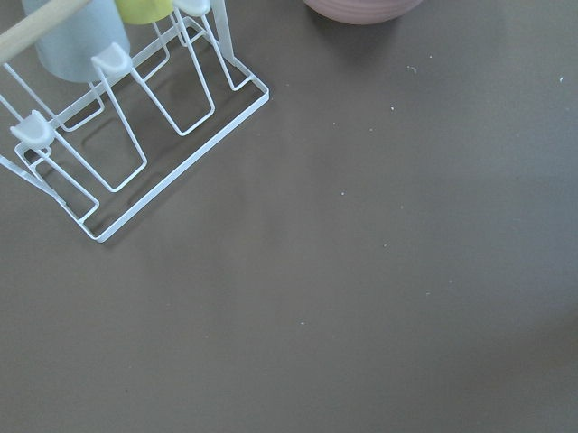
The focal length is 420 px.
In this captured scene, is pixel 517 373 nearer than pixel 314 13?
Yes

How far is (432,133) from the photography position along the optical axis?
444 millimetres

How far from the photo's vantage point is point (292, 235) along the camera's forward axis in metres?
0.410

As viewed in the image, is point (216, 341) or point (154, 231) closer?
point (216, 341)

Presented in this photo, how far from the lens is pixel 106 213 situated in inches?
16.19

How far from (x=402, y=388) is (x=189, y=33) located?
42.6cm

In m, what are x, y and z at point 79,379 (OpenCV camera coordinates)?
(-0.186, 0.142, 0.371)

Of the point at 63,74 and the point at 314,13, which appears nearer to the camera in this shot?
the point at 63,74

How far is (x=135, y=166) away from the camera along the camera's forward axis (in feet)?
1.392

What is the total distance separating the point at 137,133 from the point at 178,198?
0.083m

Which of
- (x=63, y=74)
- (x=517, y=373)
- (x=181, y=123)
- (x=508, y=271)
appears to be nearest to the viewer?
(x=63, y=74)

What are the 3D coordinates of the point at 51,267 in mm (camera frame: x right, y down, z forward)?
(-225, 46, 396)

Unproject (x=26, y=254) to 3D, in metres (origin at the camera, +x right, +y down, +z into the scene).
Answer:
(-0.250, 0.034, 0.399)

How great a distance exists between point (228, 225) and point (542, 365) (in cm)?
32.0

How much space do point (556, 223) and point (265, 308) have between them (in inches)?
11.89

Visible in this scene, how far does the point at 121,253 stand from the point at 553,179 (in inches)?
17.34

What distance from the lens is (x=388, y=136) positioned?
441 mm

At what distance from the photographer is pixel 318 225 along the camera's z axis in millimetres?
414

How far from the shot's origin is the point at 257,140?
437 mm

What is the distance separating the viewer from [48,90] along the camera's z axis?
445 mm

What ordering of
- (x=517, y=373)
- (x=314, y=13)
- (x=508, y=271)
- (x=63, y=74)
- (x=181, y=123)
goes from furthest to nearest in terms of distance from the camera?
(x=314, y=13) → (x=181, y=123) → (x=508, y=271) → (x=517, y=373) → (x=63, y=74)

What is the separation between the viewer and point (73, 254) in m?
0.400

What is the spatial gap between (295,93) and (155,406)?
335 mm
